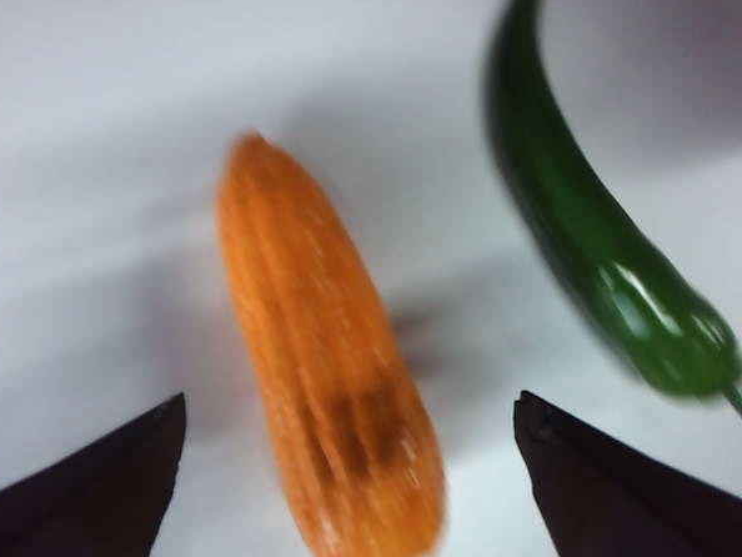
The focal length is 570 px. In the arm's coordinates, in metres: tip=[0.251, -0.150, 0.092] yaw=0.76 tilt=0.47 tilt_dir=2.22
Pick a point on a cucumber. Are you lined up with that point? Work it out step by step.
Cucumber: pixel (592, 234)
Going straight down, the gripper lands at: (347, 406)
Error right in the picture ≈ 0.079 m
Error up in the picture ≈ 0.052 m
Picture right, in the arm's axes = (cos(yaw), sin(yaw)) = (cos(0.76), sin(0.76)) = (0.725, 0.689)
Picture up, in the arm's axes = (-sin(yaw), cos(yaw)) = (-0.689, 0.725)
Move = error right × picture right + error up × picture up = 0.079 × (0.725, 0.689) + 0.052 × (-0.689, 0.725) = (0.021, 0.092) m
Goal = tip + move = (0.251, -0.150) + (0.021, 0.092) = (0.272, -0.058) m
Length of the move = √(0.021² + 0.092²) = 0.094 m
Lined up (within 0.02 m)? 0.094 ≥ 0.02, so no
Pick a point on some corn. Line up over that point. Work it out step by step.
Corn: pixel (325, 374)
Going straight down, the gripper lands at: (347, 406)
Error right in the picture ≈ -0.007 m
Error up in the picture ≈ 0.009 m
Picture right, in the arm's axes = (cos(yaw), sin(yaw)) = (cos(0.76), sin(0.76)) = (0.725, 0.689)
Picture up, in the arm's axes = (-sin(yaw), cos(yaw)) = (-0.689, 0.725)
Move = error right × picture right + error up × picture up = -0.007 × (0.725, 0.689) + 0.009 × (-0.689, 0.725) = (-0.011, 0.002) m
Goal = tip + move = (0.251, -0.150) + (-0.011, 0.002) = (0.240, -0.148) m
Length of the move = √((-0.011)² + 0.002²) = 0.011 m
Lined up to begin with (within 0.02 m)? 0.011 < 0.02, so yes
